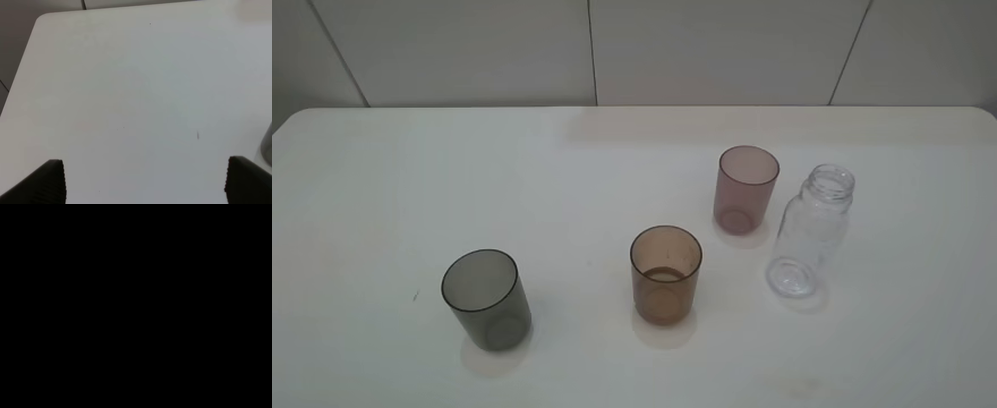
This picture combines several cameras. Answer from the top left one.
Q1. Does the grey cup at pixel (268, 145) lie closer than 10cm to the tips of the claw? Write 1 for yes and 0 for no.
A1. 0

